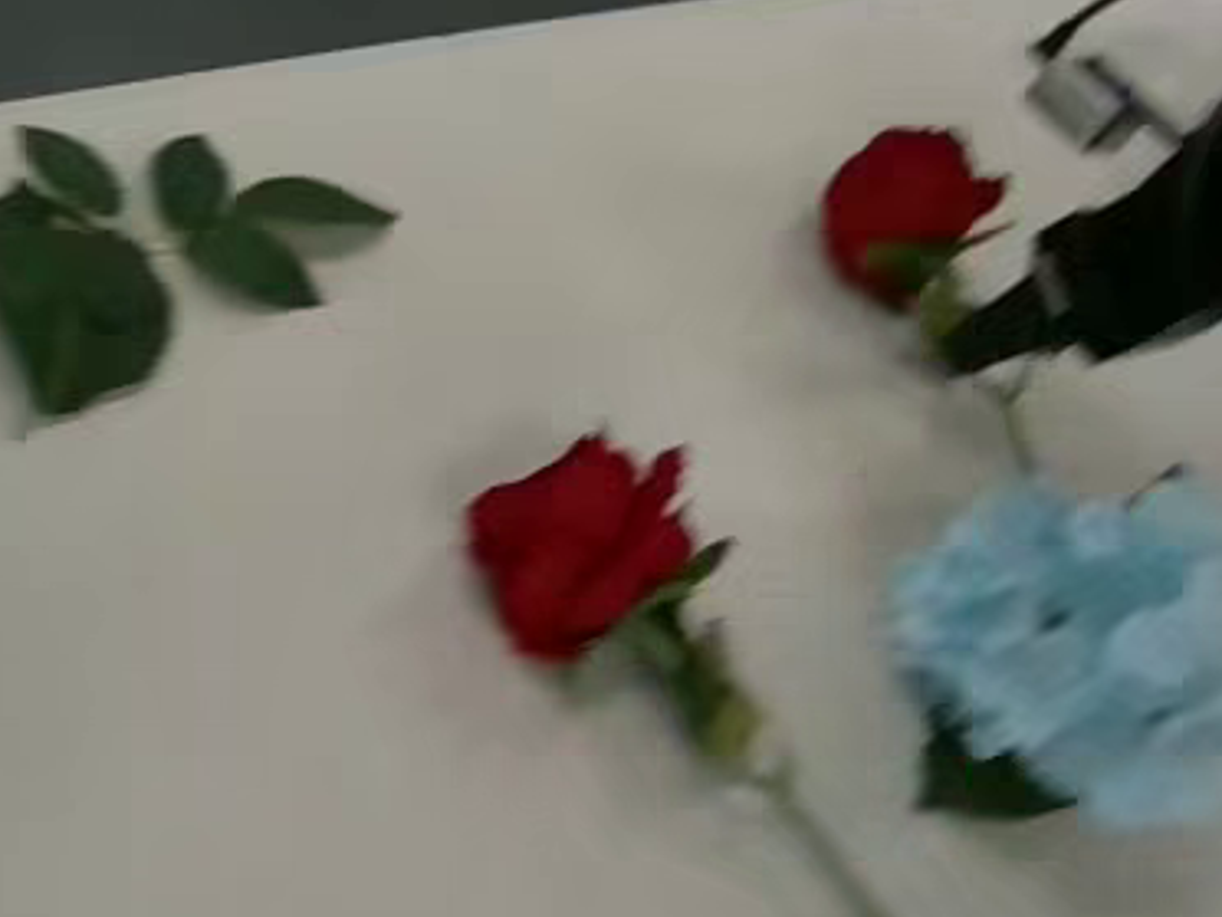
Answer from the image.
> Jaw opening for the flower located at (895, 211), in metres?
0.086m.
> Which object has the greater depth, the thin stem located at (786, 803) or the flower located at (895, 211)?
The flower.
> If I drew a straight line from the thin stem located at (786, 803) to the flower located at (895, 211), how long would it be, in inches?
12.3in.
